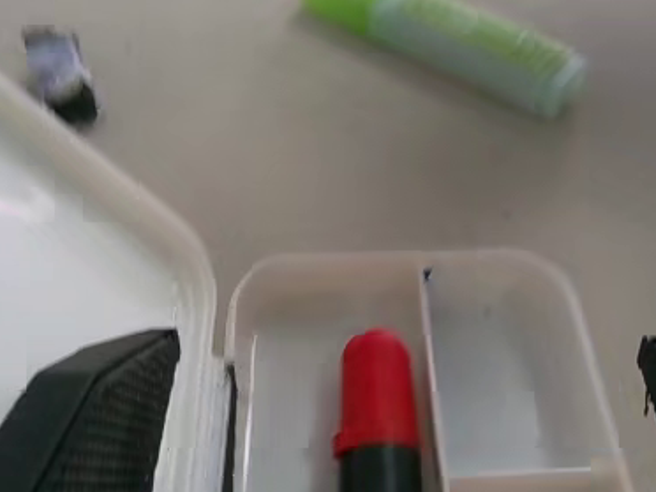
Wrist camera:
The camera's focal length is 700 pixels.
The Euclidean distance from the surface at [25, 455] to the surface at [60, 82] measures 22.9 cm.
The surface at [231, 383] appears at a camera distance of 17.9 cm.
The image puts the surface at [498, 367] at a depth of 18.1 cm.
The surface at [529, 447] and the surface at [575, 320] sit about 4.2 cm from each other.
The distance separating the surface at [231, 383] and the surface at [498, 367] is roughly 7.0 cm.
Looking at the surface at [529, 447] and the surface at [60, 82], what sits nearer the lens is the surface at [529, 447].
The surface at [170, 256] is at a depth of 19.0 cm.
